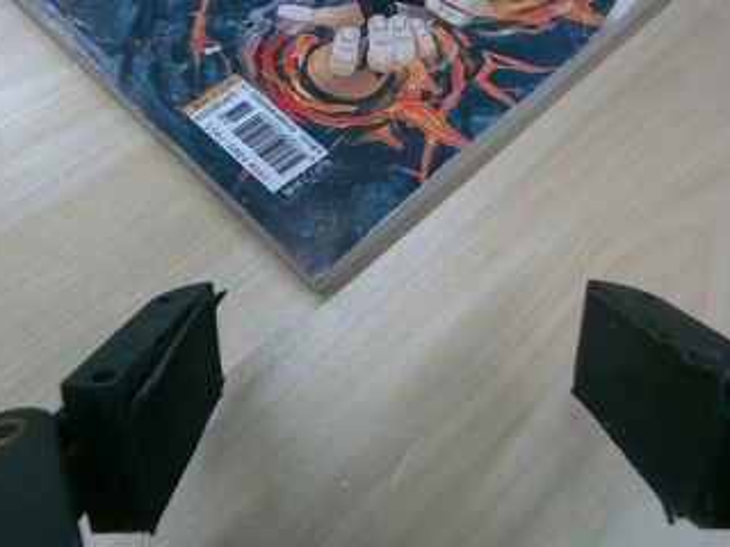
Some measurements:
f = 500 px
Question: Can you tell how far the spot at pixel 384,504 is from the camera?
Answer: Roughly 10.4 cm from the viewpoint.

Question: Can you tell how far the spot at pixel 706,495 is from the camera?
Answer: Roughly 6.3 cm from the viewpoint.

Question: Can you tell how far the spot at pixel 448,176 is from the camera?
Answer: Roughly 13.7 cm from the viewpoint.

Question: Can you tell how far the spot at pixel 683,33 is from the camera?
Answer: Roughly 17.5 cm from the viewpoint.

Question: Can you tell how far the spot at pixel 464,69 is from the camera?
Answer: Roughly 15.0 cm from the viewpoint.

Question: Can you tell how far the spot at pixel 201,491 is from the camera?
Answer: Roughly 10.3 cm from the viewpoint.

